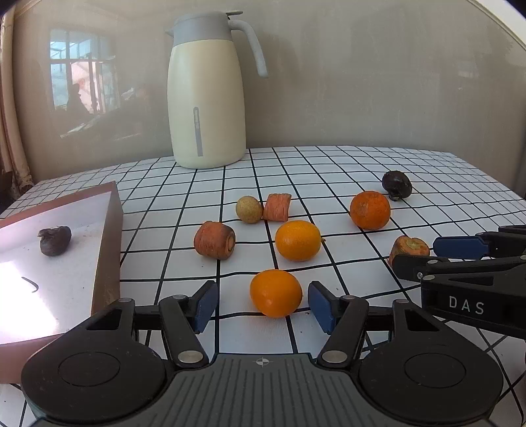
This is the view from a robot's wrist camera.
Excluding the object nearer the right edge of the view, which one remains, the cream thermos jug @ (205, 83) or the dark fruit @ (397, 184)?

the cream thermos jug

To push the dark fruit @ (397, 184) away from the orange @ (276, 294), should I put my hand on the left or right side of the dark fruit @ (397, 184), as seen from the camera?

left

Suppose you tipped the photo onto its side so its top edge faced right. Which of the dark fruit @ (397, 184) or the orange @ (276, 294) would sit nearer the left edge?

the orange

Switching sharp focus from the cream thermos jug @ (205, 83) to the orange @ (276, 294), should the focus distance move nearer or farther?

nearer

